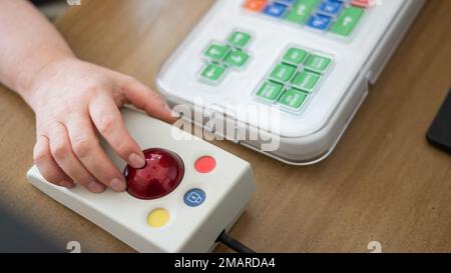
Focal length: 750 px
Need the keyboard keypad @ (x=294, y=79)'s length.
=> About 68 millimetres
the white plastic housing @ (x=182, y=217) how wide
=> About 102 millimetres
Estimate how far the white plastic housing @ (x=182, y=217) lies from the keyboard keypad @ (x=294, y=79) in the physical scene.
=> About 170 millimetres
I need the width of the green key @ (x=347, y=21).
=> About 16 millimetres
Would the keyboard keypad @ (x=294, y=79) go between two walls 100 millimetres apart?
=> Yes
